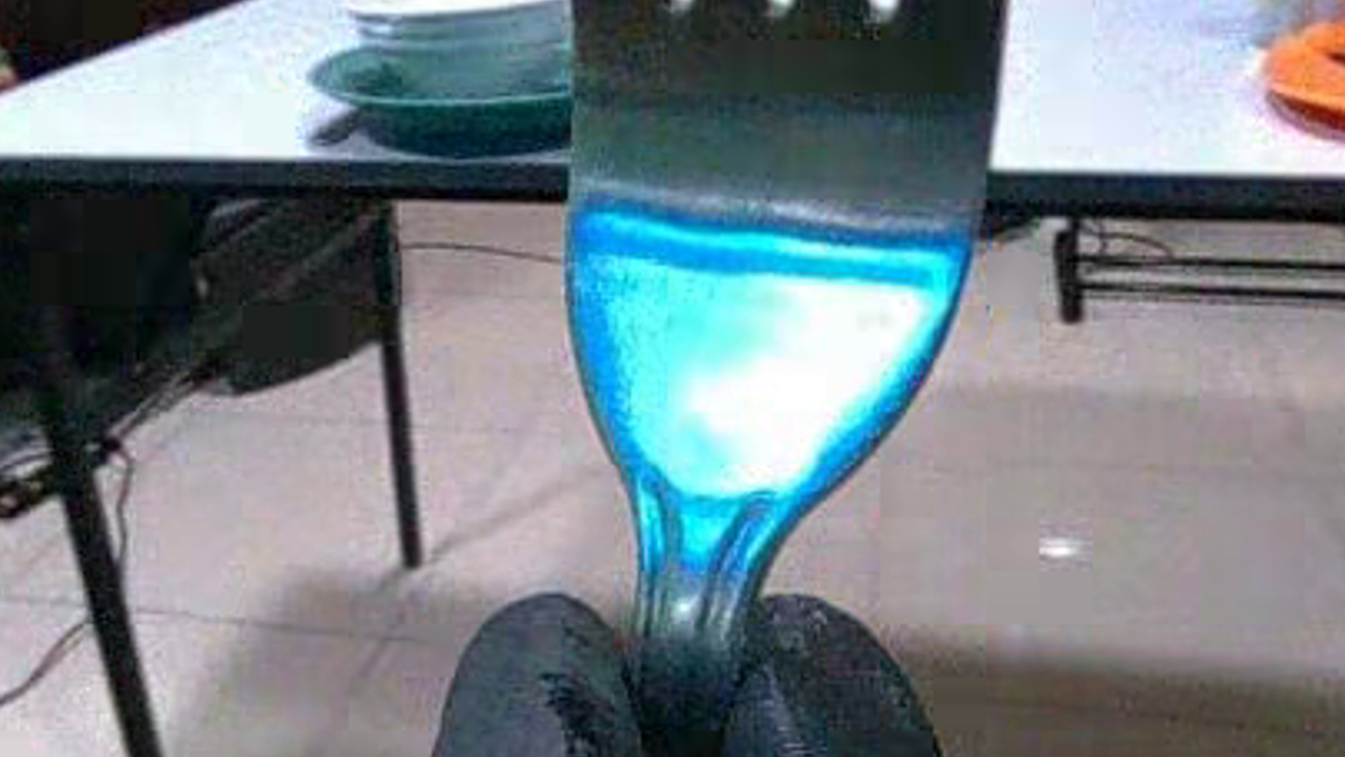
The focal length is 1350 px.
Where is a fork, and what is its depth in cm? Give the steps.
Position in the image: (778, 157)
Endpoints: (572, 335), (944, 335)
Span in the image = 944 - 572 = 372 px
Physical span ≈ 3.0 cm
Depth = focal length * physical span / span in the image = 1350 * 3.0 / 372 = 10.9 cm
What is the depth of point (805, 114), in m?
0.109
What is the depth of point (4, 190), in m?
0.853
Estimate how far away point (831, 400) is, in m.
0.104
